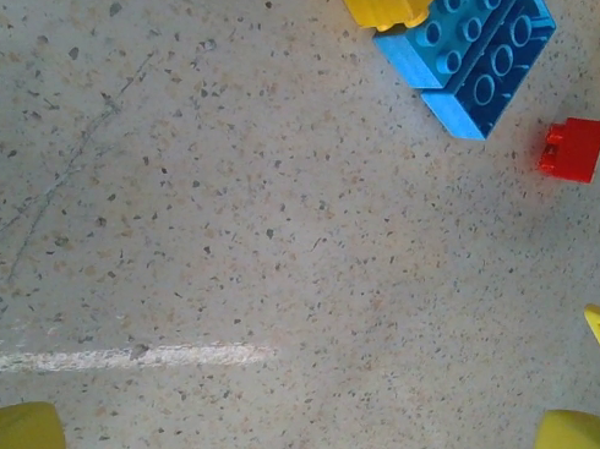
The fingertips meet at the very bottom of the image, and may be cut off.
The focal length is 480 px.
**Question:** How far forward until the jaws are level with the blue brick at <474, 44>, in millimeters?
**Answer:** 153 mm along the approach axis.

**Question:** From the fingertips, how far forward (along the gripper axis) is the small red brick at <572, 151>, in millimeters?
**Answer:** I'd say 189 mm.

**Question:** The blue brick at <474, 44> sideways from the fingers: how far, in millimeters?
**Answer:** My estimate is 74 mm right.

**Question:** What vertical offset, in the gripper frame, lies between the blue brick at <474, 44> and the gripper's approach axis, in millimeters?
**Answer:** 62 mm up relative to the gripper axis.

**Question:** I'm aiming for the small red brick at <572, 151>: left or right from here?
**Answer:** Looks like right.

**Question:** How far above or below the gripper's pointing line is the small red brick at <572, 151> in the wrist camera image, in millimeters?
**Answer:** Nudge it 8 mm up.

